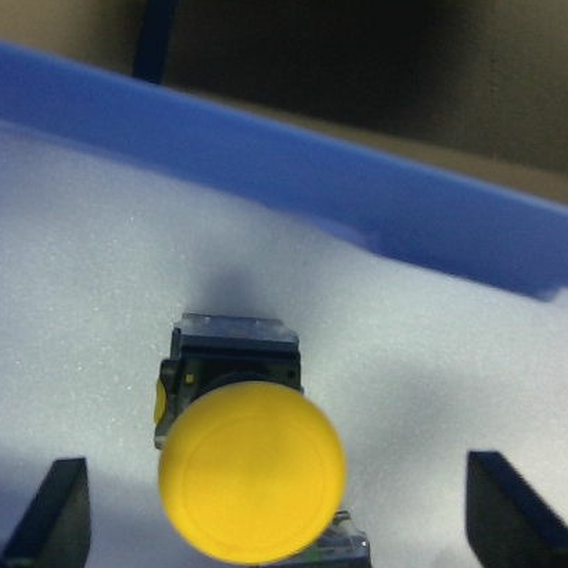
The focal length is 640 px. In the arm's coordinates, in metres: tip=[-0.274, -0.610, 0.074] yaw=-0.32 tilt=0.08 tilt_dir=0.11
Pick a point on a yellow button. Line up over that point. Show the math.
Yellow button: pixel (252, 464)
Where the gripper would land: (273, 471)
Gap right in the picture ≈ -0.009 m
Gap up in the picture ≈ 0.016 m
Picture right, in the arm's axes = (cos(yaw), sin(yaw)) = (cos(-0.32), sin(-0.32)) = (0.949, -0.315)
Picture up, in the arm's axes = (-sin(yaw), cos(yaw)) = (0.315, 0.949)
Move = gap right × picture right + gap up × picture up = -0.009 × (0.949, -0.315) + 0.016 × (0.315, 0.949) = (-0.004, 0.018) m
Goal = tip + move = (-0.274, -0.610) + (-0.004, 0.018) = (-0.278, -0.592) m
Length of the move = √((-0.004)² + 0.018²) = 0.018 m
Lined up already (within 0.02 m)? 0.018 < 0.02, so yes
